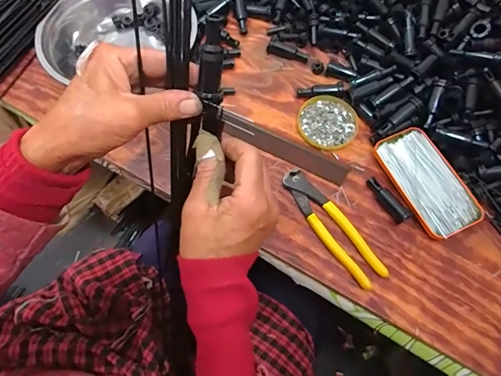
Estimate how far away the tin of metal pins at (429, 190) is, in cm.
48.5
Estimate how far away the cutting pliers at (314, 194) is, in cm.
46.5
